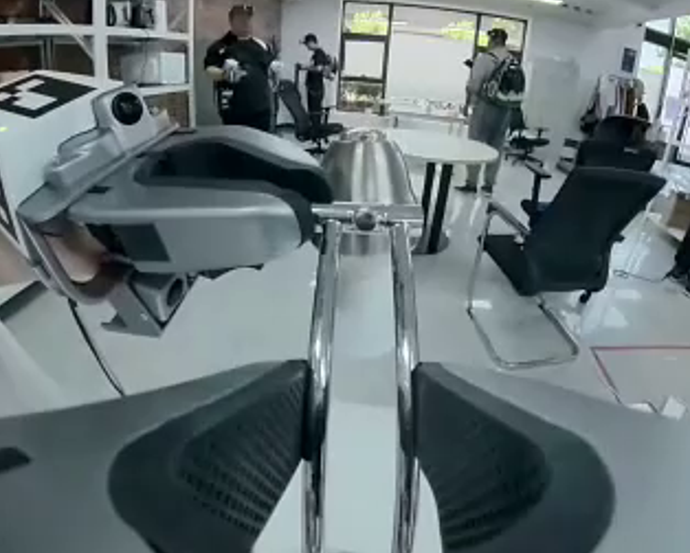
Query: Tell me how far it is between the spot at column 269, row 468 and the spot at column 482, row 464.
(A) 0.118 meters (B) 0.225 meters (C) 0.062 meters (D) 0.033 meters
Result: (C) 0.062 meters
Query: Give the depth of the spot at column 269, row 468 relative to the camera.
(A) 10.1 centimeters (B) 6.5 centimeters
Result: (A) 10.1 centimeters
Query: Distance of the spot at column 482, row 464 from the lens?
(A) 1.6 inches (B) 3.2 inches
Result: (B) 3.2 inches
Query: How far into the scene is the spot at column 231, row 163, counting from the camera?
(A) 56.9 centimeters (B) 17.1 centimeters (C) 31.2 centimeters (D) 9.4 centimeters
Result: (B) 17.1 centimeters
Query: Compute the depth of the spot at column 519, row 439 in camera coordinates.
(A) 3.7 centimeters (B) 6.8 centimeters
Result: (B) 6.8 centimeters
